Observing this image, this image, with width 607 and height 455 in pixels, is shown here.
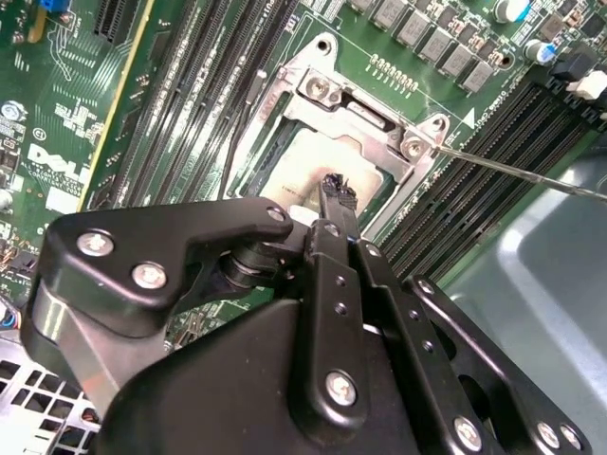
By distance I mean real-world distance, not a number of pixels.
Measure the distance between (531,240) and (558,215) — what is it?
15mm

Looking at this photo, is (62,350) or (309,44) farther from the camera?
(309,44)

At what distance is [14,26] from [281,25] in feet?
0.273

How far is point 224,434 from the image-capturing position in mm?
54

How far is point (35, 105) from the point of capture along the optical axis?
0.147m

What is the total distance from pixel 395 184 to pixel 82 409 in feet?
0.771

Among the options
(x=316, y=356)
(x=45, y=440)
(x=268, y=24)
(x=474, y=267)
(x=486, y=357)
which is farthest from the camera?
(x=45, y=440)

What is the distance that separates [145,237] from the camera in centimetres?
7.8

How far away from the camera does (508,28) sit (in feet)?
0.443

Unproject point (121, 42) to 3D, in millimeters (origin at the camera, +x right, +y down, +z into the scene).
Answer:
(-64, -65, 132)

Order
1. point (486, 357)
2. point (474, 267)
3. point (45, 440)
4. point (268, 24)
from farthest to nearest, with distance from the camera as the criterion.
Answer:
1. point (45, 440)
2. point (474, 267)
3. point (268, 24)
4. point (486, 357)

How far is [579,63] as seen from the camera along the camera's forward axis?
0.126m

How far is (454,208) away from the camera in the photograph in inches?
6.68

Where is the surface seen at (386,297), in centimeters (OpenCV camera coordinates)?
(2.2, 1.9, 10.0)

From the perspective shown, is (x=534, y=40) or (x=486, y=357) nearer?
(x=486, y=357)

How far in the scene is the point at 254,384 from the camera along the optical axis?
2.52 inches

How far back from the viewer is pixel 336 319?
8.0 centimetres

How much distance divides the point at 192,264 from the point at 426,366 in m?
0.061

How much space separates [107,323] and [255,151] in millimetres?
103

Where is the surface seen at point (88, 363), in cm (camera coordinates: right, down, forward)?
(-3.7, 2.4, 6.5)

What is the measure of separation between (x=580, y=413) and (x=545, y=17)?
13.7cm

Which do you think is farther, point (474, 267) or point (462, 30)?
point (474, 267)

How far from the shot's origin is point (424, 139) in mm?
152
